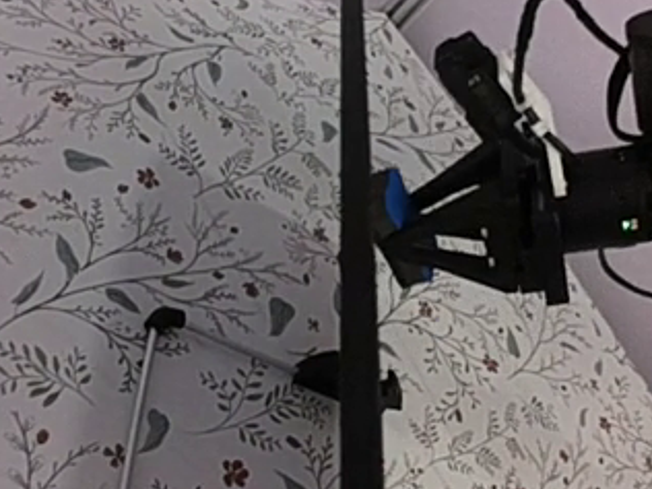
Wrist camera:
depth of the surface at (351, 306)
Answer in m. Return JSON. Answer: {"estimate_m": 0.110}
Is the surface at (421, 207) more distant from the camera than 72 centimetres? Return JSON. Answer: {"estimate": false}
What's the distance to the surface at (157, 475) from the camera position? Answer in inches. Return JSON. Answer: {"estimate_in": 13.2}
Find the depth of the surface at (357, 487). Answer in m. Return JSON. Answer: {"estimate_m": 0.089}
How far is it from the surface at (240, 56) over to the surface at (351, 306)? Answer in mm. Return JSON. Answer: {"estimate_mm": 532}
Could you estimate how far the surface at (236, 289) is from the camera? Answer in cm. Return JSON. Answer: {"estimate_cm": 44.5}
